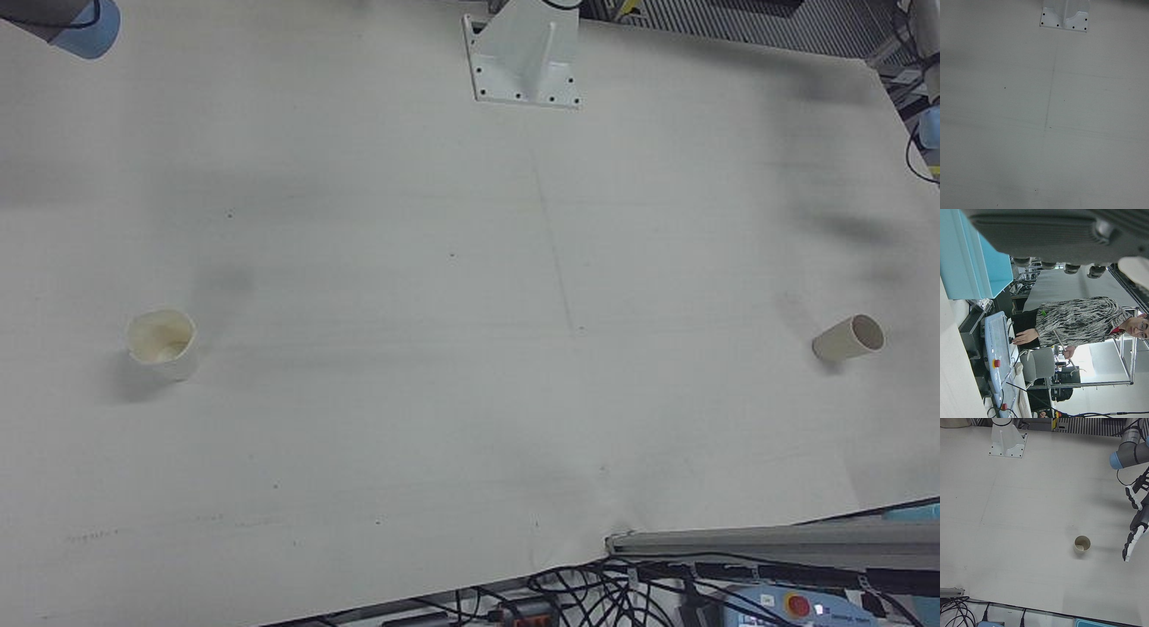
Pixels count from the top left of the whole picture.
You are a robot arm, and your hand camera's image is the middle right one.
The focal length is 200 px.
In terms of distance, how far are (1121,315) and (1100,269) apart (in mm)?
1659

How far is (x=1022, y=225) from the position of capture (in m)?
0.087

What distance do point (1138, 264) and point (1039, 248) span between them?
0.055m

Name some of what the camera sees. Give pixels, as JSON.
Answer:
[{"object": "person", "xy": [1087, 326]}]

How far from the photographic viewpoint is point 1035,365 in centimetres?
255.4

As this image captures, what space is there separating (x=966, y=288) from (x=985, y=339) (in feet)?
0.841

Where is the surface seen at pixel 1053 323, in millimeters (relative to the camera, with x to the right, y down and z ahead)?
(72, 82, 1613)

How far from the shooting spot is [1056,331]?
1.704 metres

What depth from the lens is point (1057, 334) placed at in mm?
1711

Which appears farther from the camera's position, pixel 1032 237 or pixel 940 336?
pixel 940 336

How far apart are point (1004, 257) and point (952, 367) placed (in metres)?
0.402

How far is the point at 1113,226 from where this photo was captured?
0.265 ft

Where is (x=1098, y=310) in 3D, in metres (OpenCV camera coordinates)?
(0.464, -0.024, 1.706)

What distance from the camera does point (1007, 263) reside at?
73.4 cm

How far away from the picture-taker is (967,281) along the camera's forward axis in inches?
20.56

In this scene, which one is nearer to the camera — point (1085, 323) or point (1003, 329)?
point (1003, 329)

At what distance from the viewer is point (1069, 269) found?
0.200 metres

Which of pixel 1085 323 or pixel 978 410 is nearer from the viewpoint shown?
pixel 978 410
